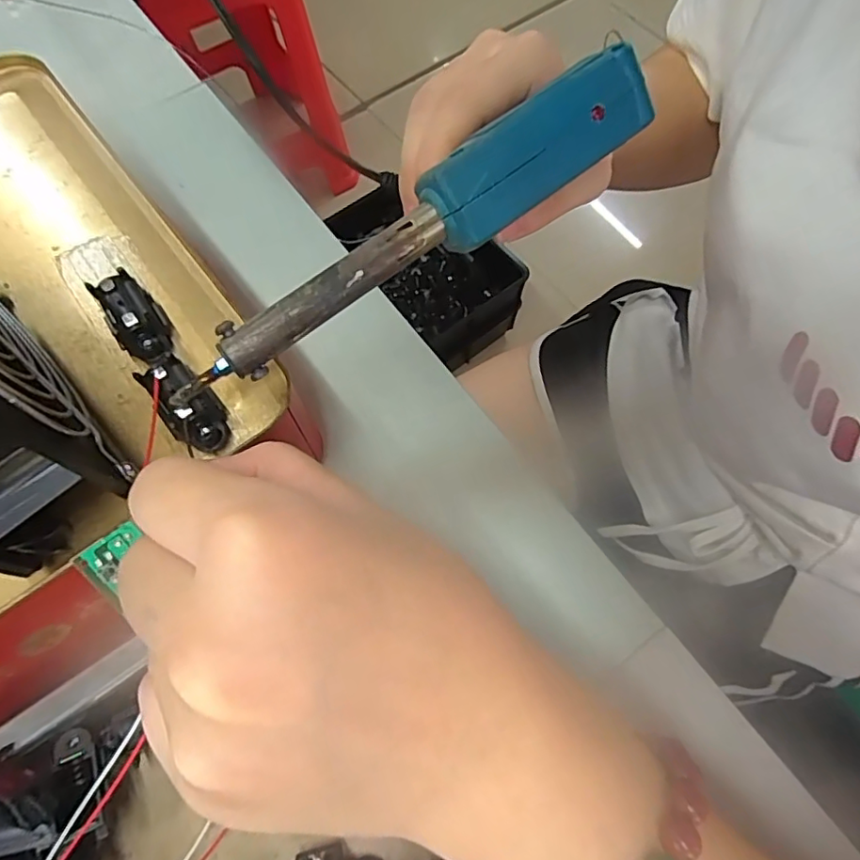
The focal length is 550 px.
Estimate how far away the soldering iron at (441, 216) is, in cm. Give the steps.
Edges: (175, 407), (642, 72)
Real span across the view ≈ 18.1 cm
Span in the image = √((642 - 175)² + (407 - 72)²) = 575 px
Depth = focal length × real span / span in the image = 550 × 18.1 / 575 = 17.3 cm
